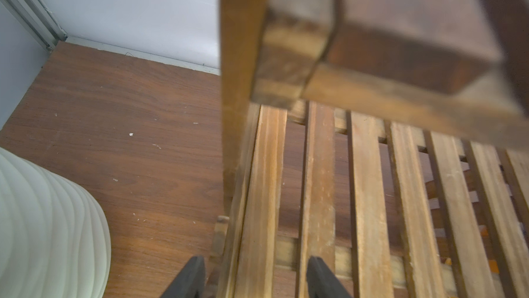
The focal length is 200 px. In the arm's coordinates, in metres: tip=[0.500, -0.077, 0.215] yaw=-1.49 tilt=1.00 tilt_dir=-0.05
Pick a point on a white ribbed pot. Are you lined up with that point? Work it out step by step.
White ribbed pot: at (33, 231)
Spot straight below the gripper: (225, 265)
Error right in the picture ≈ -0.125 m
Error up in the picture ≈ 0.015 m
Picture right, in the arm's axes = (cos(yaw), sin(yaw)) = (cos(-1.49), sin(-1.49)) = (0.081, -0.997)
Picture up, in the arm's axes = (-sin(yaw), cos(yaw)) = (0.997, 0.081)
Move = error right · picture right + error up · picture up = -0.125 · (0.081, -0.997) + 0.015 · (0.997, 0.081) = (0.005, 0.126) m
Goal = tip + move = (0.500, -0.077) + (0.005, 0.126) = (0.505, 0.049) m
Distance to move = √(0.005² + 0.126²) = 0.126 m
Lined up (within 0.02 m)? 0.126 ≥ 0.02, so no
